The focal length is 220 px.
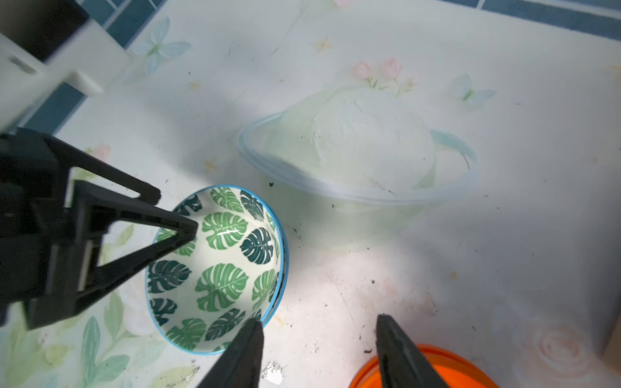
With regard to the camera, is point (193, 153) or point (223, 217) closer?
point (223, 217)

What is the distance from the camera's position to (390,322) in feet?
0.274

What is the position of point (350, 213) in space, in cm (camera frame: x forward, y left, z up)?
(23.5, -4.3, -1.5)

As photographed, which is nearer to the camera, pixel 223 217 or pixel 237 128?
pixel 223 217

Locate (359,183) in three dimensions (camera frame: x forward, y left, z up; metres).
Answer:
(0.242, -0.054, 0.015)

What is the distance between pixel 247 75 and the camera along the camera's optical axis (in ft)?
1.041

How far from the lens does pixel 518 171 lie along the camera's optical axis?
219 millimetres

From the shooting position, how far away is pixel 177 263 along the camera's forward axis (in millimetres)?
204

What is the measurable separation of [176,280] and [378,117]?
0.267 metres

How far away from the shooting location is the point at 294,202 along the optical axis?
0.818 ft

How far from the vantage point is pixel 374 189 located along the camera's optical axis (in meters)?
0.238

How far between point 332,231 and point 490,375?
6.69 inches

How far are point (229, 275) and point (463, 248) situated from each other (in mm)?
229

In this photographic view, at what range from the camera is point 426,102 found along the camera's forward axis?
0.841 ft

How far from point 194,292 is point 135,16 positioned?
0.502 m

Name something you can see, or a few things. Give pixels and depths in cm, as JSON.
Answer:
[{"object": "leaf bowl", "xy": [218, 268], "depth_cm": 21.9}]

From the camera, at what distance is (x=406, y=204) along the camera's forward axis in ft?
0.747

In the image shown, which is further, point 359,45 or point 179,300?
point 359,45
